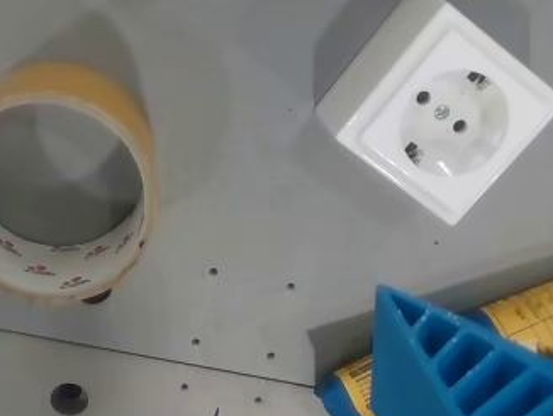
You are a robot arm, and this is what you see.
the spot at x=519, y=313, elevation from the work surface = 2.2 cm
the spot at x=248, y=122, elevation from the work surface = 0.0 cm
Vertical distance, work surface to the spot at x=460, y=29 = 4.7 cm
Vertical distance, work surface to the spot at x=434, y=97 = 3.3 cm
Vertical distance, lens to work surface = 42.2 cm
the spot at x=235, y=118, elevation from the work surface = 0.0 cm
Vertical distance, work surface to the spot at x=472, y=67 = 5.0 cm
